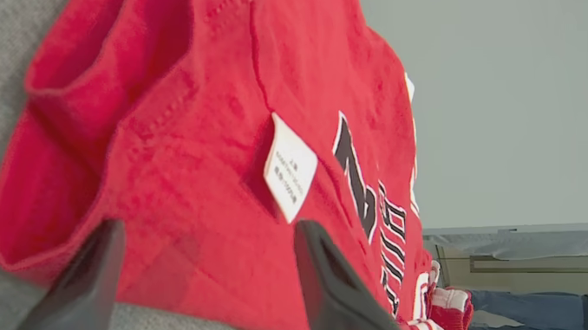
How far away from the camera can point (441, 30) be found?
2.336ft

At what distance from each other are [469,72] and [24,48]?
740 mm

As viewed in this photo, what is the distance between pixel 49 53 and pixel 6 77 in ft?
0.03

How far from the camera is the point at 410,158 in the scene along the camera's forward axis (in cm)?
33.4

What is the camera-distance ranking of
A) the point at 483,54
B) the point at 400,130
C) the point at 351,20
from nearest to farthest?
the point at 351,20
the point at 400,130
the point at 483,54

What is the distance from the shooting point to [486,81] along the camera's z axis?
0.74 metres

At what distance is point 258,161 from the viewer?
0.13 meters

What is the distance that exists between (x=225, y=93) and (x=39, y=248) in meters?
0.07

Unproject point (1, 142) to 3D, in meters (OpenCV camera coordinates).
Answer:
(-0.055, -0.005, 0.072)

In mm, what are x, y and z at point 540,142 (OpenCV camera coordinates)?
(380, -32, 773)

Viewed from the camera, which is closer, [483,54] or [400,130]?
[400,130]

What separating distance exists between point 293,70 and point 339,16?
9.2 cm

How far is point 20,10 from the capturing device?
77 millimetres

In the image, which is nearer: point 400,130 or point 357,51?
point 357,51

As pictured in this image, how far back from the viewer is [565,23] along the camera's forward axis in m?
0.68

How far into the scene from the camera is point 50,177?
8.1cm

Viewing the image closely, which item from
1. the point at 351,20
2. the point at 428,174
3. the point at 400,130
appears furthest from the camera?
the point at 428,174

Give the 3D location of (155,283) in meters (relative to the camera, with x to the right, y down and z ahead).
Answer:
(-0.035, 0.030, 0.103)

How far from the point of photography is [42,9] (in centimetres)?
8.1

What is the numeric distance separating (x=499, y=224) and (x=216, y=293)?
2.760 ft

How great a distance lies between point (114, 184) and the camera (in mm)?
87

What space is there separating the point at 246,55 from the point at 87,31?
0.05 metres
